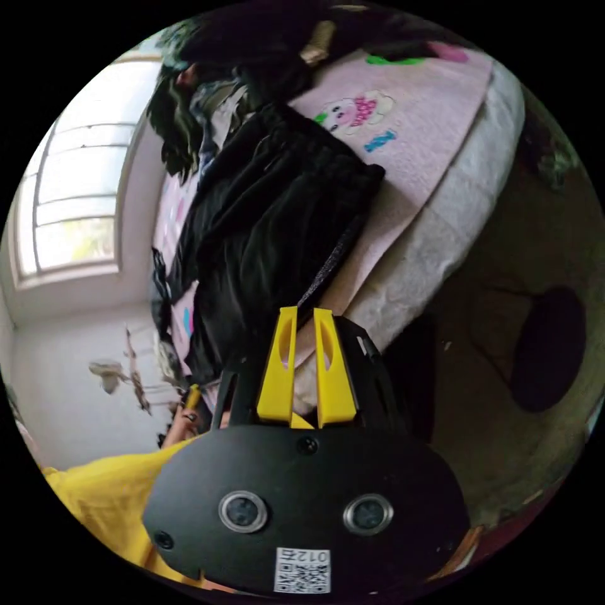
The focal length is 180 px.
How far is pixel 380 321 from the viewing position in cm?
19.9

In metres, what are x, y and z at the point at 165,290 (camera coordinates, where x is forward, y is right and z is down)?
(0.976, -0.938, -0.117)

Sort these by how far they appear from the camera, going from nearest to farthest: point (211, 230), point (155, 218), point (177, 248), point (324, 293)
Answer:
point (324, 293), point (211, 230), point (177, 248), point (155, 218)

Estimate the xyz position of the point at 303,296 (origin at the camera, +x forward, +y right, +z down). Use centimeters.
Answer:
(23.9, -0.1, -1.6)

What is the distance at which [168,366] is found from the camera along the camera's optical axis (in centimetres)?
104.7

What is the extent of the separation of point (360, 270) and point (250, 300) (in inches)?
8.37

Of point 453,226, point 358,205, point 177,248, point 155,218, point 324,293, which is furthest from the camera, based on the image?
point 155,218

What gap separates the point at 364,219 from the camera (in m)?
0.19

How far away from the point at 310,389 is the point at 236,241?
329mm

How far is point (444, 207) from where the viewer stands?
136mm

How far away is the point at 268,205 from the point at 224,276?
7.89 inches

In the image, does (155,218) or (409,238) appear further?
(155,218)

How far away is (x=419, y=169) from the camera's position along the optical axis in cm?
14.0

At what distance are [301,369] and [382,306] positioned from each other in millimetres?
166

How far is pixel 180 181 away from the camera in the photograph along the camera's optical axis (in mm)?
706

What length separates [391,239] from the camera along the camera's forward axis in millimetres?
174

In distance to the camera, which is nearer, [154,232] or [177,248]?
[177,248]

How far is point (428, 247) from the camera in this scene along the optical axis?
6.15 inches

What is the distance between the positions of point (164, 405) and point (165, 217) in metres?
1.58

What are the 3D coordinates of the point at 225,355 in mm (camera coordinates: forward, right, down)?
(418, -201, 121)

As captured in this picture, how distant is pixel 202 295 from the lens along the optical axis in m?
0.49

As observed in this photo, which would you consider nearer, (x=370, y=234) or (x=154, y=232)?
(x=370, y=234)

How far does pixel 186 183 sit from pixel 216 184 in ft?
1.81
